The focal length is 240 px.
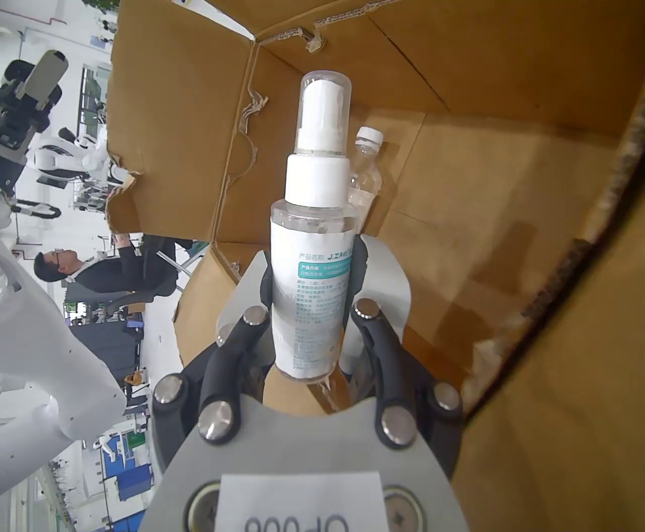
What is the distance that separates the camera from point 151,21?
0.20 metres

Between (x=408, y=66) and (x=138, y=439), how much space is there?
21.284 feet

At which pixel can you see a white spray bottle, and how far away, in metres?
(316, 252), 0.103 metres

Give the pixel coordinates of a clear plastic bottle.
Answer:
[365, 172]

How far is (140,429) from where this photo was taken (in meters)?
4.36

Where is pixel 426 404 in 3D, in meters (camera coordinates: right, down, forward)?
(0.031, 0.041, 0.064)

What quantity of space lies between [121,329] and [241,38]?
5767 mm

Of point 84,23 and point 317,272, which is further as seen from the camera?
point 84,23

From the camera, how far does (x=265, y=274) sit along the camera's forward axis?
0.11 meters

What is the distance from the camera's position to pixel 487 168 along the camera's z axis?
21.2 cm

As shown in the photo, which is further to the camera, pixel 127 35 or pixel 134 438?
pixel 134 438

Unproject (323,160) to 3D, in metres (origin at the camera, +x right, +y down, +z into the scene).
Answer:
(0.004, -0.039, 0.098)

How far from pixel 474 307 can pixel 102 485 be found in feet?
21.00

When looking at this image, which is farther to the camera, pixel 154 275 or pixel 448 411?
pixel 154 275

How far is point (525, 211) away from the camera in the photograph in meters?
0.19

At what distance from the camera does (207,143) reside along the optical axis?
0.26 meters

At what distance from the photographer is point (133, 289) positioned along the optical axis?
1611 millimetres

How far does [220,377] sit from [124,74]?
285 millimetres

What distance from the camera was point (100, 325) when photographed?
425.3 centimetres
